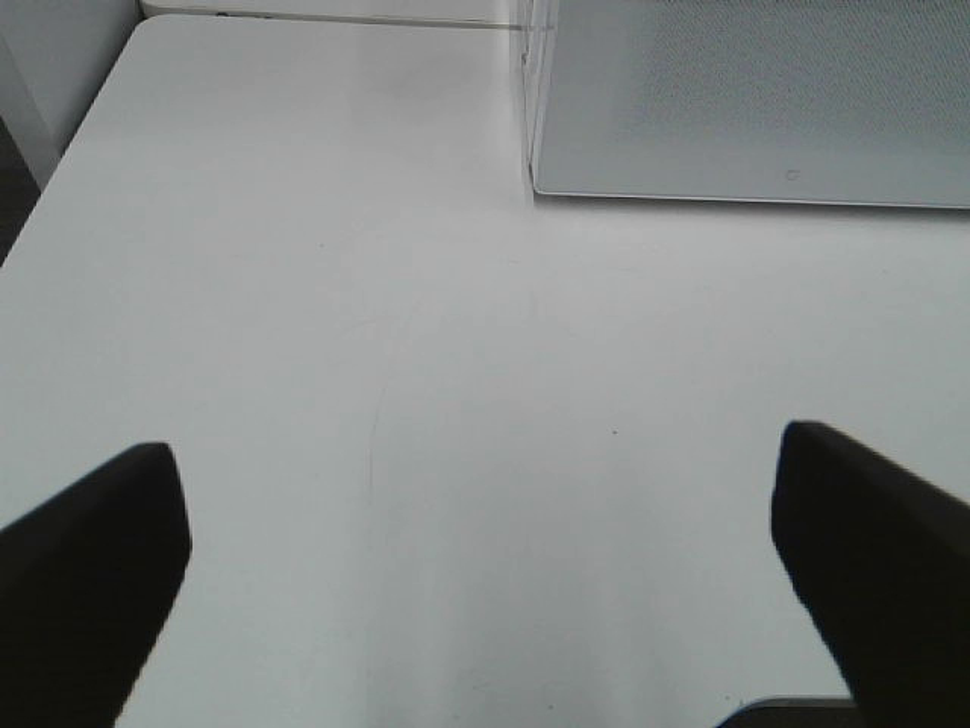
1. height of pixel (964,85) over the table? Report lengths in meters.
0.116
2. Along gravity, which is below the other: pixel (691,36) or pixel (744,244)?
pixel (744,244)
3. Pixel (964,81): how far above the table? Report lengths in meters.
0.118
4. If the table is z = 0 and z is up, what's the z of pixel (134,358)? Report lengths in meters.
0.000
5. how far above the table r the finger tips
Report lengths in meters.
0.247
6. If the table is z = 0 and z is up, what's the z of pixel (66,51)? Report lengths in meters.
0.039
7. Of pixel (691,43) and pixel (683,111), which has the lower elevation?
pixel (683,111)
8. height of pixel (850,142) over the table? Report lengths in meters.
0.070
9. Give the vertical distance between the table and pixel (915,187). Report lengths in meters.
0.035
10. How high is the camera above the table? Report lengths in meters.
0.361
